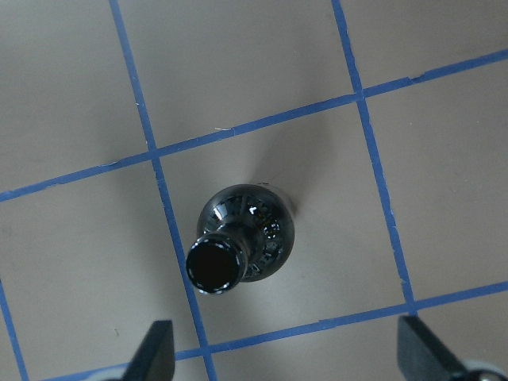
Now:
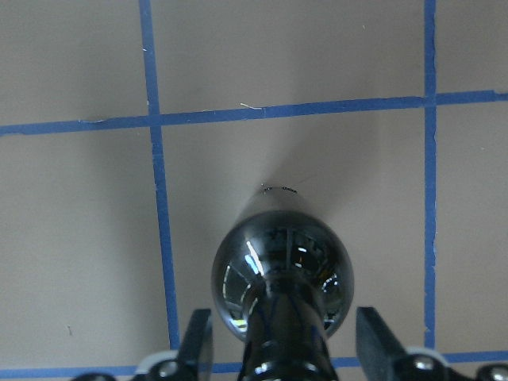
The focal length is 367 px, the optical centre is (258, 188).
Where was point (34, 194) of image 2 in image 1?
[74, 228]
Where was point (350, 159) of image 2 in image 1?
[307, 153]
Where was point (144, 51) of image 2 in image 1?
[137, 105]
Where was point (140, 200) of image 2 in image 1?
[153, 217]
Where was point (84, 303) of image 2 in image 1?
[124, 308]
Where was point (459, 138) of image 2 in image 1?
[389, 119]
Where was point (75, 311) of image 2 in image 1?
[118, 316]
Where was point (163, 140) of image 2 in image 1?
[163, 168]
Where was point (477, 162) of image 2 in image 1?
[409, 135]
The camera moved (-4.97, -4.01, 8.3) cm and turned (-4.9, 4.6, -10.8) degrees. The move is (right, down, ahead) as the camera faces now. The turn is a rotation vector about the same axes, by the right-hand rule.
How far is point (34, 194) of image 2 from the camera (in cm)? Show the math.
Match in image 1: (74, 228)
Lens distortion: small
With the camera's turn undone = (74, 228) rotated by (4.9, -4.6, 10.8) degrees = (34, 158)
Shift in y = 158 − 194 = -36 px
Pixels from centre = 158 − 188 = -30 px
Depth = (focal length × move down − pixels from centre × move ahead) / shift = (367 × (-4.01) − (-30) × 8.3) / (-36) = (-1471.67 − (-249)) / (-36) = -1222.67 / (-36) = 34.0 cm
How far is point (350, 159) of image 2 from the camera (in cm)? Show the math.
Match in image 1: (307, 153)
Lens distortion: small
With the camera's turn undone = (307, 153) rotated by (4.9, -4.6, 10.8) degrees = (286, 129)
Shift in x = 286 − 350 = -64 px
Pixels from centre = 286 − 258 = 28 px
Depth = (focal length × move right − pixels from centre × move ahead) / shift = (367 × (-4.97) − 28 × 8.3) / (-64) = (-1823.99 − 232.4) / (-64) = -2056.39 / (-64) = 32.1 cm
